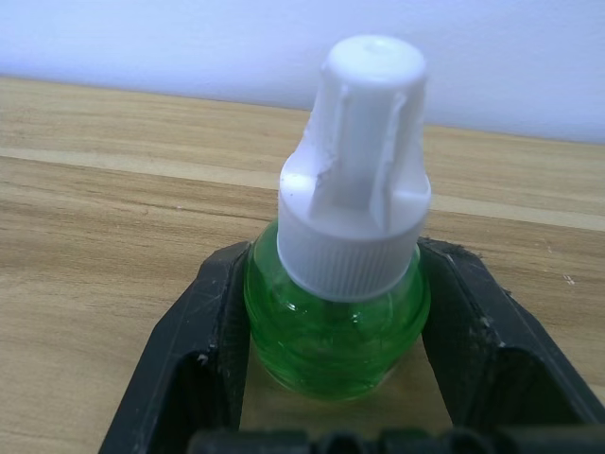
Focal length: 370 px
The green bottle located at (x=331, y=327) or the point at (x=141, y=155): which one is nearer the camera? the green bottle located at (x=331, y=327)
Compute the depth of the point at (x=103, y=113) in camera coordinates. 17.0cm
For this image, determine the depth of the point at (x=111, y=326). 9.8cm
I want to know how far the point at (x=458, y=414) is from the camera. 6.9cm
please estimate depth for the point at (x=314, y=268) 6.4cm
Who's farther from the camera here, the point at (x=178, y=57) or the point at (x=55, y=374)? the point at (x=178, y=57)
